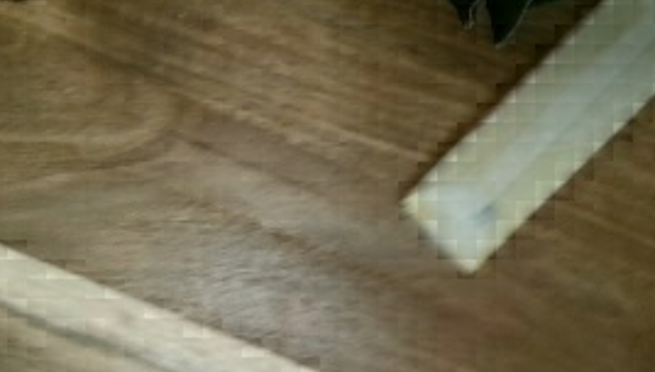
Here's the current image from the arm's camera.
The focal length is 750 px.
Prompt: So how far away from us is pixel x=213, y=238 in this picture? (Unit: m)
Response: 0.270 metres

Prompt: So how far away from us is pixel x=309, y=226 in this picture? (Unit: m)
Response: 0.271 metres

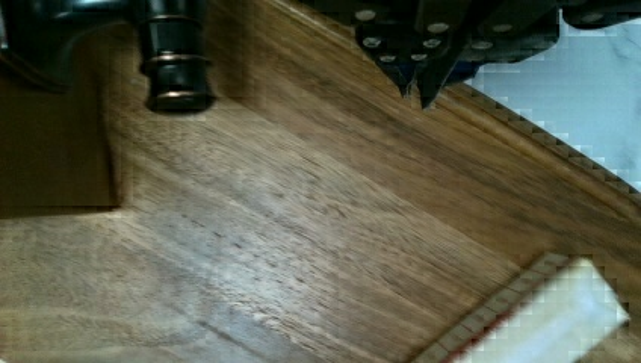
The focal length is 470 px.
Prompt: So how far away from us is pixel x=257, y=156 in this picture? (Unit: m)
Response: 0.227 metres

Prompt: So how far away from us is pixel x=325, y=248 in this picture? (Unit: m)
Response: 0.228 metres

